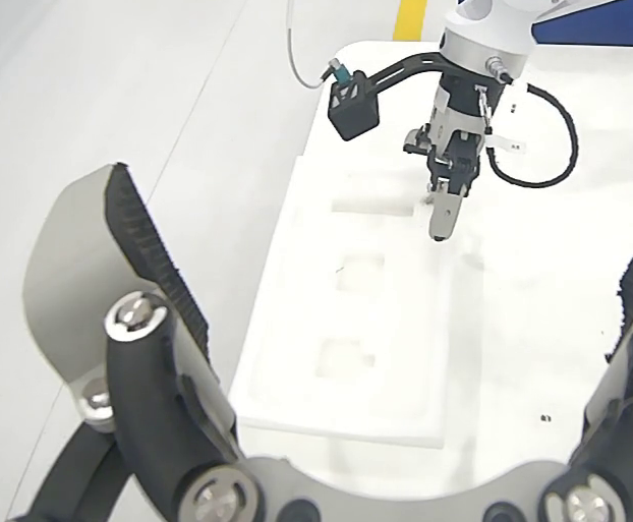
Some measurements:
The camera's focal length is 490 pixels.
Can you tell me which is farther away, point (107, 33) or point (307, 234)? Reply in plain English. When point (107, 33) and point (307, 234) are compared by camera distance, the farther is point (107, 33).
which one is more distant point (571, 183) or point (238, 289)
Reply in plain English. For point (571, 183) versus point (238, 289), the deeper object is point (238, 289).
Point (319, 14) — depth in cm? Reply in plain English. Relative to the camera, point (319, 14) sits at a depth of 171.9 cm.
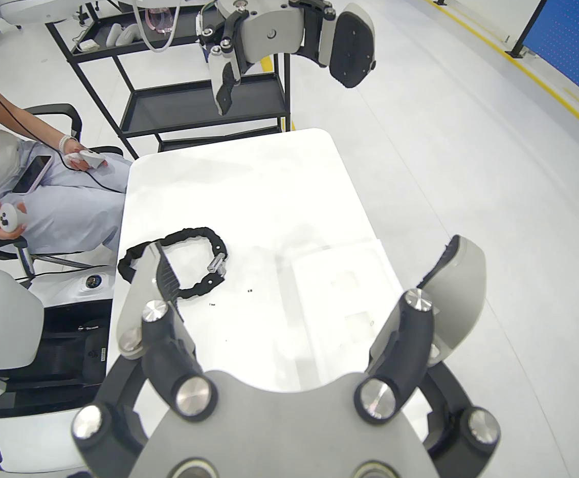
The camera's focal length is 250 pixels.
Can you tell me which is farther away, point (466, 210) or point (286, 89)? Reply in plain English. When point (466, 210) and point (286, 89) are compared by camera distance, the farther is point (466, 210).
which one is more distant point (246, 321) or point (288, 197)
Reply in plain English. For point (246, 321) versus point (288, 197), the deeper object is point (288, 197).
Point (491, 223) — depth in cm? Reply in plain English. Relative to the camera, point (491, 223) sits at a depth of 121.9 cm.
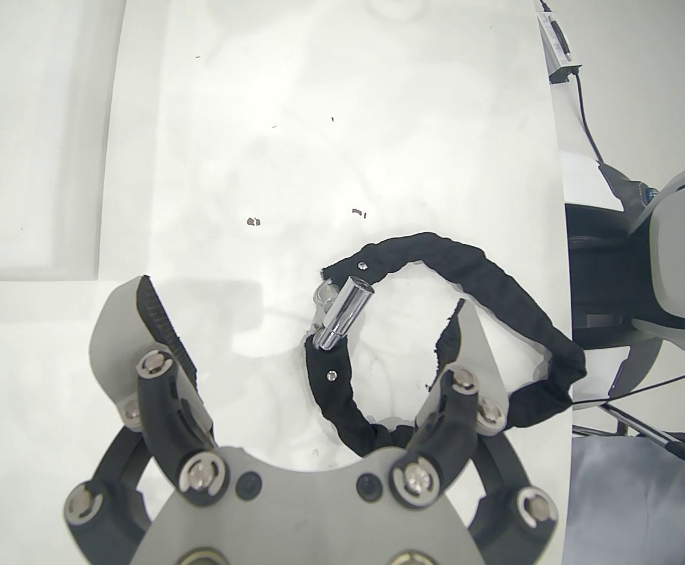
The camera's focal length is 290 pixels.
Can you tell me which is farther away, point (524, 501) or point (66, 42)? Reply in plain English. When point (524, 501) and point (66, 42) are compared by camera distance, the farther is point (66, 42).
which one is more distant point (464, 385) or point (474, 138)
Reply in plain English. For point (464, 385) versus point (474, 138), the deeper object is point (474, 138).
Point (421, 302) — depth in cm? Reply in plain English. Relative to the camera, point (421, 302) sits at a depth of 23.2 cm.
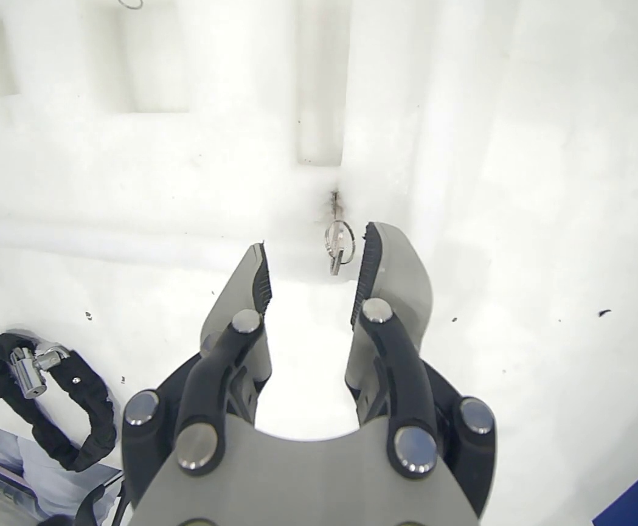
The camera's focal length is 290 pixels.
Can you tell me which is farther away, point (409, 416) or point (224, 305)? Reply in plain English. When point (409, 416) and point (224, 305) are compared by camera distance, the farther is point (224, 305).
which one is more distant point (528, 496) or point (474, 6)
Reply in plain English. For point (528, 496) versus point (474, 6), the deeper object is point (528, 496).
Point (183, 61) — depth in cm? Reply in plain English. Relative to the camera, point (183, 61) sits at a depth of 11.9 cm.
